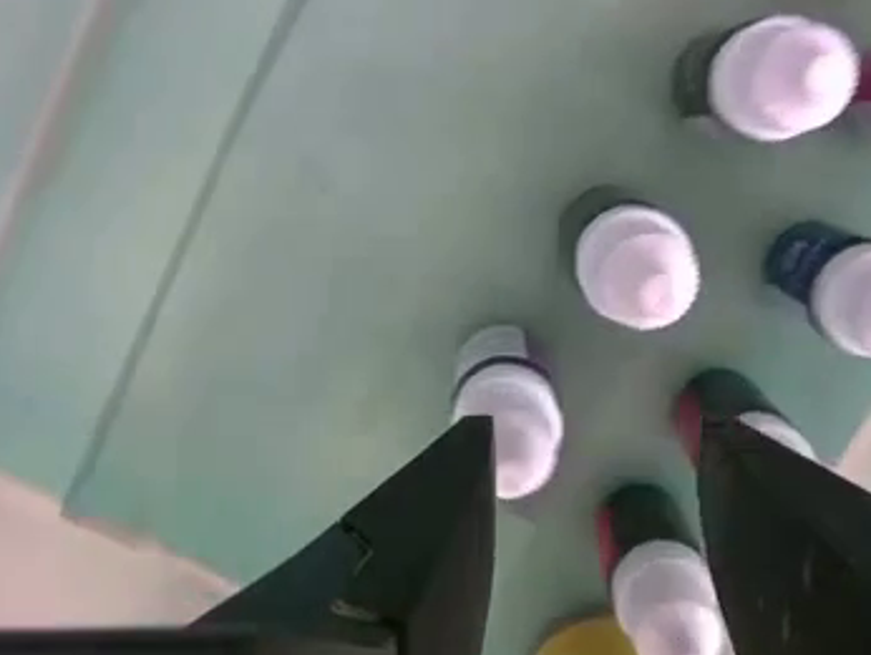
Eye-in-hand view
Which way do you tap the tiny bottle near x=766, y=74, left or right in this view, to close the gap between it and the white dropper cap near x=635, y=253?
left

Pushing the tiny bottle near x=766, y=74 from its right side in the image, would it travel toward the middle or the edge of the photo?
the middle

